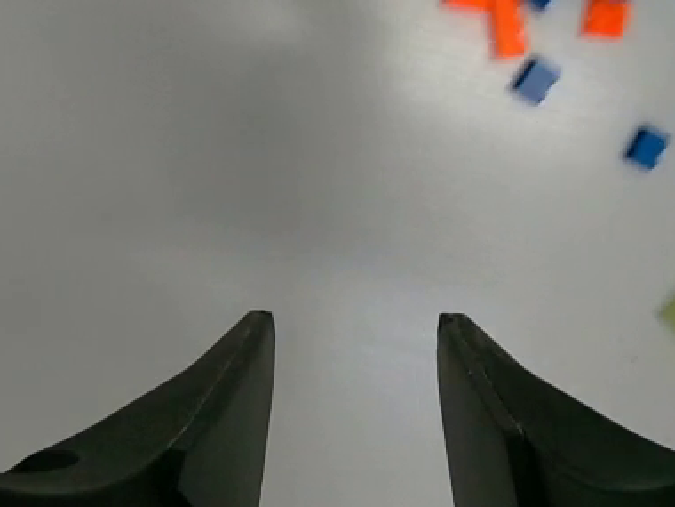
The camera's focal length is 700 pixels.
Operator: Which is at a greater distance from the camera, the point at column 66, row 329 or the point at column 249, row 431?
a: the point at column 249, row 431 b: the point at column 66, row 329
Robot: b
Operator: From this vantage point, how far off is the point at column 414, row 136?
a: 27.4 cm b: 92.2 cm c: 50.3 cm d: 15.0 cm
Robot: a
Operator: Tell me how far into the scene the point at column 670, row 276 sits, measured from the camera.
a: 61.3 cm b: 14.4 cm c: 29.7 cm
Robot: c
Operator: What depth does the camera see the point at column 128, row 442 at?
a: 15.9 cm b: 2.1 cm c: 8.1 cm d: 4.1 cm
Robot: c
